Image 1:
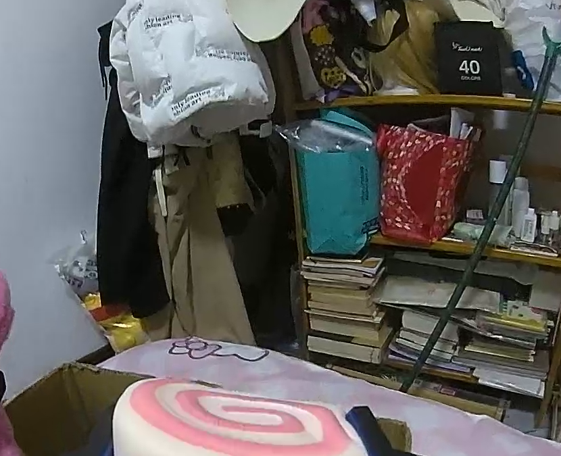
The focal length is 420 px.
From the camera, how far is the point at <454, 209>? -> About 89.0 cm.
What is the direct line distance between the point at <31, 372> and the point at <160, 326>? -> About 43.6 cm.
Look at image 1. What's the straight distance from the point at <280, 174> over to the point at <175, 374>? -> About 82.5 cm.
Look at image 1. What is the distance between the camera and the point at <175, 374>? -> About 45.8 cm.
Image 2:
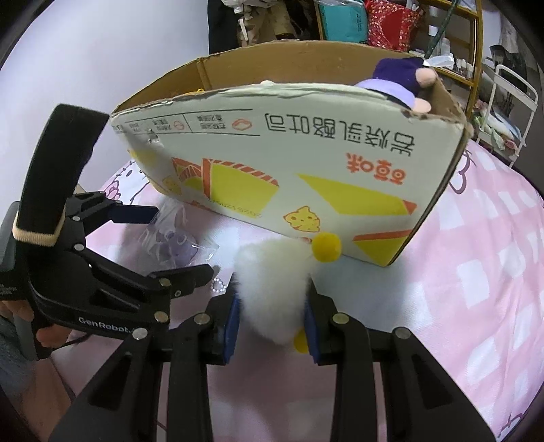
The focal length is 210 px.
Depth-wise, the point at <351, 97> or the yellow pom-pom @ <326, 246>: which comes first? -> The point at <351, 97>.
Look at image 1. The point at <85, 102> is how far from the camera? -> About 113.3 cm.
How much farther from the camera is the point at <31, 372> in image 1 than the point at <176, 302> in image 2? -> 87.1 cm.
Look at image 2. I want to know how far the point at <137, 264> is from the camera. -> About 17.5 cm.
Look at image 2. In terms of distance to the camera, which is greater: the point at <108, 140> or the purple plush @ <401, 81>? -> The point at <108, 140>.
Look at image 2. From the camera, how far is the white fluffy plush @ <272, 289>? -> About 9.0 cm.
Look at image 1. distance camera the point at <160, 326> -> About 108.4 cm.
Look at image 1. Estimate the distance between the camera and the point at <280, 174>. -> About 120.5 cm.
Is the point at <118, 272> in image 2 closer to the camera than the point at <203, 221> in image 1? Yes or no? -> Yes.
